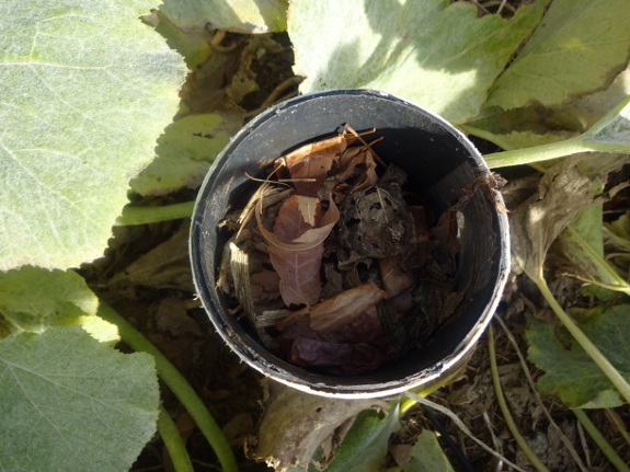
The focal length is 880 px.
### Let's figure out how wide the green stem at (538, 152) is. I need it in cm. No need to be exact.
I'd say 1 centimetre.

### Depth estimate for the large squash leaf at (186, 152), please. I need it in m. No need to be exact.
It's about 0.58 metres away.

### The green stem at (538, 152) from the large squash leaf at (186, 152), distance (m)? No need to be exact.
Just about 0.23 metres.

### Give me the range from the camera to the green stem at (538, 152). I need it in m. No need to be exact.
Roughly 0.50 metres.

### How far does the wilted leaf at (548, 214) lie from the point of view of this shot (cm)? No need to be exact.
Maybe 56 centimetres.

